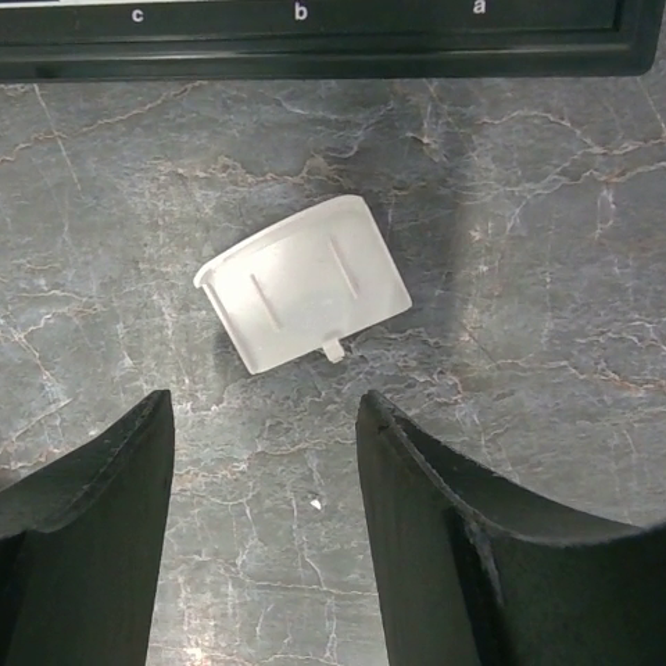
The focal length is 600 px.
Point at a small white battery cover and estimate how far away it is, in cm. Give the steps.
Position in the image: (304, 285)
Edge pixels: (227, 334), (387, 248)
Size in pixels = sqrt((387 - 227)^2 + (334 - 248)^2) = 182 px
Real size: about 5.0 cm
Distance = focal length * real size / size in pixels = 600 * 5.0 / 182 = 16.5 cm
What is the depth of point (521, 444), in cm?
16.6
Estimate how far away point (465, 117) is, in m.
0.143
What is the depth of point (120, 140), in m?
0.158
